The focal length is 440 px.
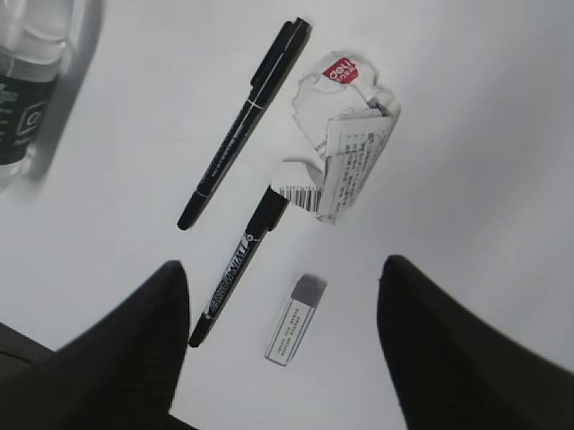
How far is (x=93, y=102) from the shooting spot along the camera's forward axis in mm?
266

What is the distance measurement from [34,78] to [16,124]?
2.8 centimetres

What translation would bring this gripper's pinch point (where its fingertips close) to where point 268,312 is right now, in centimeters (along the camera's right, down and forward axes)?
(-1.2, 4.7, 16.0)

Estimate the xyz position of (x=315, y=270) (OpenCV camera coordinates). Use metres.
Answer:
(0.016, 0.044, 0.267)

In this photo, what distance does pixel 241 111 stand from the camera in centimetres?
24.3

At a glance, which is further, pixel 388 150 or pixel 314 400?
pixel 314 400

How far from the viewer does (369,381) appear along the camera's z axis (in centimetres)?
28.0

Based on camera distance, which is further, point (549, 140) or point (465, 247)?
point (465, 247)

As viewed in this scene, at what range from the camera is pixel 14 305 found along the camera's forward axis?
0.321 m

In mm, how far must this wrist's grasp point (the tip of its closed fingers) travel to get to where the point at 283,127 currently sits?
143

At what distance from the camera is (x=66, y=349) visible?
7.9 centimetres

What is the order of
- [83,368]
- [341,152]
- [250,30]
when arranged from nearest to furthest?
[83,368] → [341,152] → [250,30]

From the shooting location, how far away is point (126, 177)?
0.903 feet

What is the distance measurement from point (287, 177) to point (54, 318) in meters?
0.206

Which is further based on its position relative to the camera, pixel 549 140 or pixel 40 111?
pixel 40 111

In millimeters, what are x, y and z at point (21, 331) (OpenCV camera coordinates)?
(-197, 98, 327)

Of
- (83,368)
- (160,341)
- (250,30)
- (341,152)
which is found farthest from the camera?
(250,30)

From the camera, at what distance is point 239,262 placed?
265 millimetres

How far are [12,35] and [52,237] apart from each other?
0.134 m

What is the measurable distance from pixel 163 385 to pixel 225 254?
0.176 meters

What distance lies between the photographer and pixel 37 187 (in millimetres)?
290

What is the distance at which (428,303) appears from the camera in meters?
0.092

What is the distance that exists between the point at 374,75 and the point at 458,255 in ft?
0.361

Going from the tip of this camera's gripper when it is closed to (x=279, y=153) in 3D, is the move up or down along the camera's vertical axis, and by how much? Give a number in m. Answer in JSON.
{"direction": "up", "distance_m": 0.051}

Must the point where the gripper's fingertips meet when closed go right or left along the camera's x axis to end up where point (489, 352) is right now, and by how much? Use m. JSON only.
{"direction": "right", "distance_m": 0.035}

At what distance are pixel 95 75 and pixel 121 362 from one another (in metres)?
0.227

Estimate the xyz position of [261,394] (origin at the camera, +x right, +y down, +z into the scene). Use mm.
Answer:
(-18, 133, 299)
